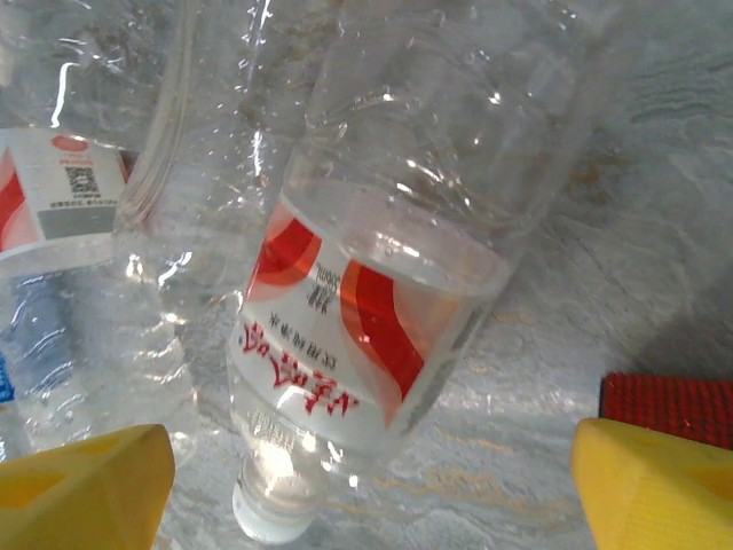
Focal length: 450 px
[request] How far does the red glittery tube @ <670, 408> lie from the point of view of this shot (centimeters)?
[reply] 10.3 cm.
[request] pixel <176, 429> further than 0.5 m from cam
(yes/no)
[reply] No.
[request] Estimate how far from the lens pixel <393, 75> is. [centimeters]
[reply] 15.1 cm.
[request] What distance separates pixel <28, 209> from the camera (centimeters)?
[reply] 17.8 cm.
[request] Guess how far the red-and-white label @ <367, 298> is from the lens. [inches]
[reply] 3.8 in.
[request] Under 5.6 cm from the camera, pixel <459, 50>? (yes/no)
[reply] No.
